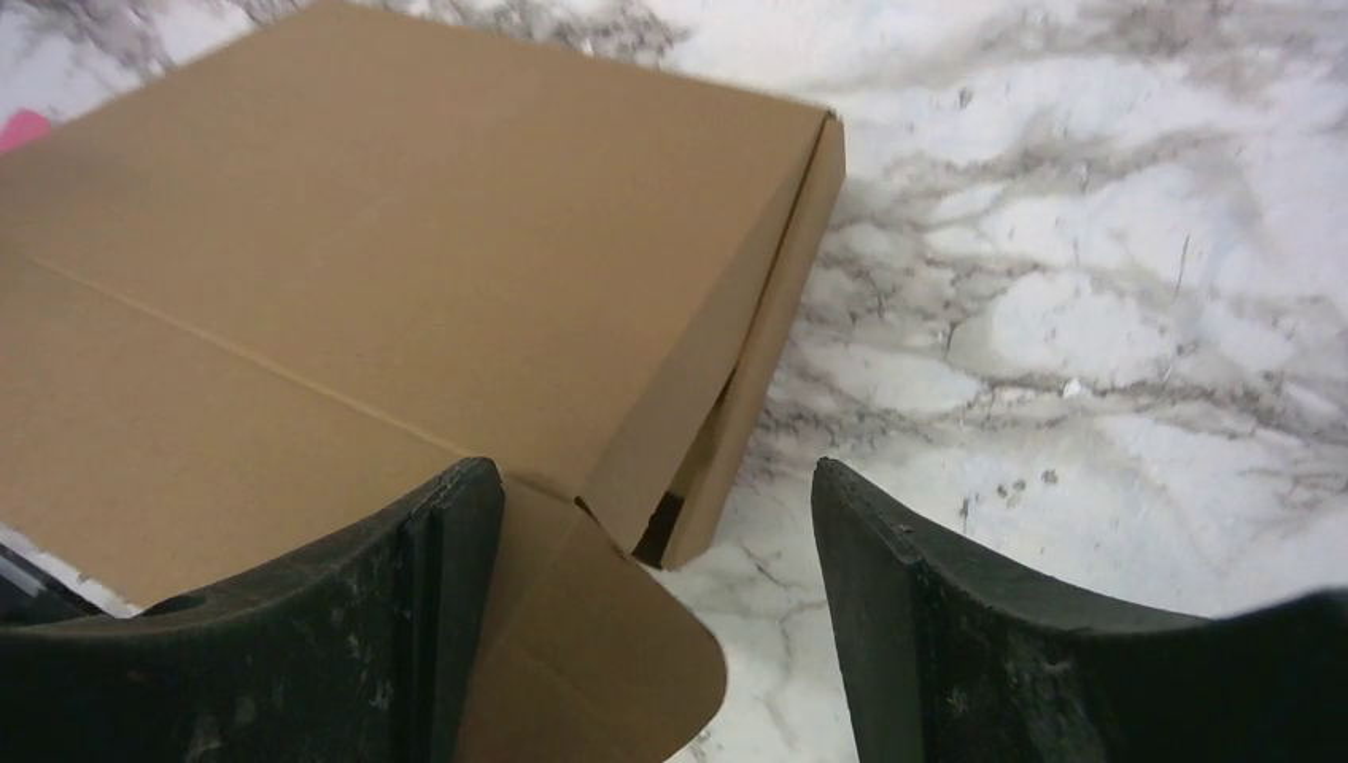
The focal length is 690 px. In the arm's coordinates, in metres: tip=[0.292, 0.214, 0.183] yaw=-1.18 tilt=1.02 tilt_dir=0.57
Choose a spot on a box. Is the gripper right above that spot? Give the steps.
Box: at (414, 245)
Going straight down, the gripper lands at: (772, 472)
Offset right in the image ≈ -0.085 m
Offset up in the image ≈ 0.069 m
Image right, in the arm's axes = (cos(yaw), sin(yaw)) = (cos(-1.18), sin(-1.18)) = (0.381, -0.925)
Image up, in the arm's axes = (-sin(yaw), cos(yaw)) = (0.925, 0.381)
Move = offset right * image right + offset up * image up = -0.085 * (0.381, -0.925) + 0.069 * (0.925, 0.381) = (0.031, 0.105) m
Goal = tip + move = (0.292, 0.214) + (0.031, 0.105) = (0.323, 0.319) m
Distance to move = sqrt(0.031^2 + 0.105^2) = 0.109 m
Lined up (within 0.02 m)? 0.109 >= 0.02, so no
